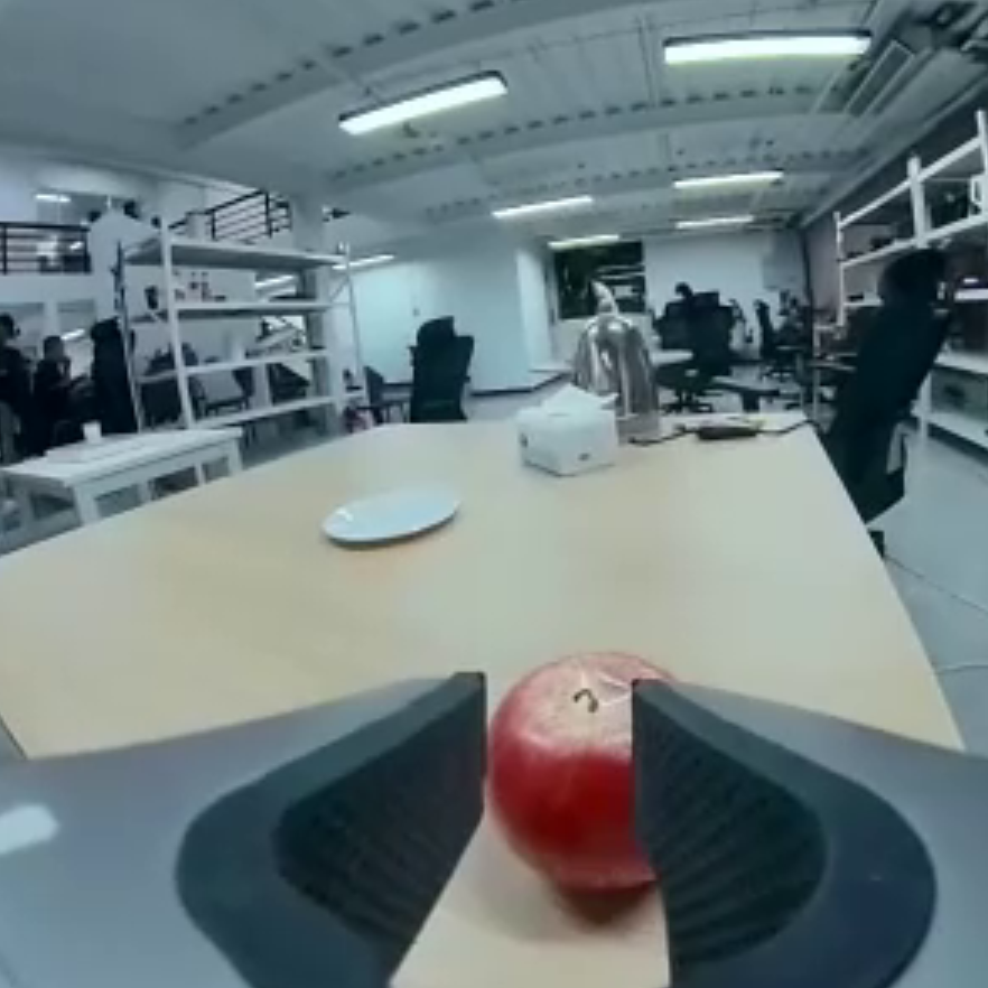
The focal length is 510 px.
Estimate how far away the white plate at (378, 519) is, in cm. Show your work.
Physical size ≈ 14.9 cm
Opposite edges: (328, 532), (458, 499)
Size in pixels = √((458 - 328)² + (532 - 499)²) = 134 px
Distance = focal length · physical size / size in pixels = 510 · 14.9 / 134 = 56.7 cm
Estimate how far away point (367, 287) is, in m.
5.64
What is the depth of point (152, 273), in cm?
290.1
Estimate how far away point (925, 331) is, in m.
1.22
